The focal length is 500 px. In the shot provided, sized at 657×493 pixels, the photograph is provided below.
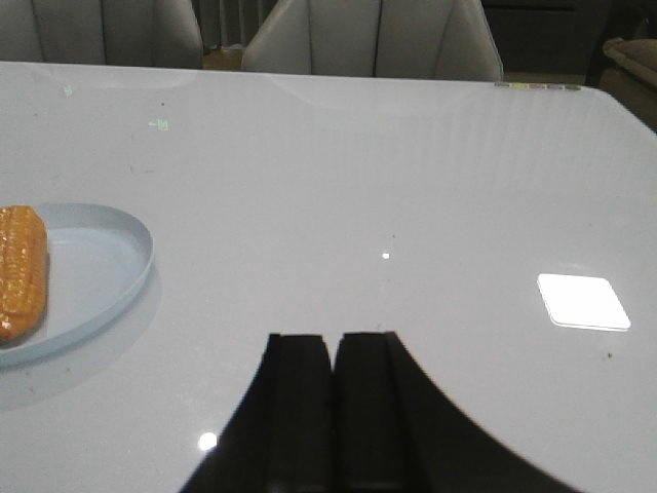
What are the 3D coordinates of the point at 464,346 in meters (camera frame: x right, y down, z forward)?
(0.093, 0.075, 0.339)

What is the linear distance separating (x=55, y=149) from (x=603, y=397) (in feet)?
1.947

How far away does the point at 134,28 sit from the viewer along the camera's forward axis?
1150 millimetres

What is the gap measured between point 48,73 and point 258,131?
17.56 inches

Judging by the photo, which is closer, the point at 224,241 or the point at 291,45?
the point at 224,241

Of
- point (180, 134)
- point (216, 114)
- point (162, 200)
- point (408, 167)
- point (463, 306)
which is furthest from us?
point (216, 114)

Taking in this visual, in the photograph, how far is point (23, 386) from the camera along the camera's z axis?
0.307 metres

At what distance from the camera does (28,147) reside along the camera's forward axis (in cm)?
59.8

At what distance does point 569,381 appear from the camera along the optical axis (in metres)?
0.316

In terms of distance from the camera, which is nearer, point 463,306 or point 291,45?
point 463,306

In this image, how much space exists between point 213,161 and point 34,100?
352 mm

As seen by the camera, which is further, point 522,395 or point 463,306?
point 463,306

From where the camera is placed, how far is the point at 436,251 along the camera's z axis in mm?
431

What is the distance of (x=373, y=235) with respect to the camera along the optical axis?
1.477 feet

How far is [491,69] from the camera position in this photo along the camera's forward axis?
2.957 feet

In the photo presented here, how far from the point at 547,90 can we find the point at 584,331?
0.580 m

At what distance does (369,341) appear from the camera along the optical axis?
0.355 feet

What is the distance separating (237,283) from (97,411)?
0.433ft

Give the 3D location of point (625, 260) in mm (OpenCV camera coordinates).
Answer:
(250, 21, 425)

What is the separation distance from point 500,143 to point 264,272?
379mm

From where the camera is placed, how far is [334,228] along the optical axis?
1.506 ft

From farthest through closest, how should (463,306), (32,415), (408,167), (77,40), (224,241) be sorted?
(77,40) > (408,167) > (224,241) > (463,306) > (32,415)

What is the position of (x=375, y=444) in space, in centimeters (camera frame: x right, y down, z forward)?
(0.8, 3.4, 8.1)
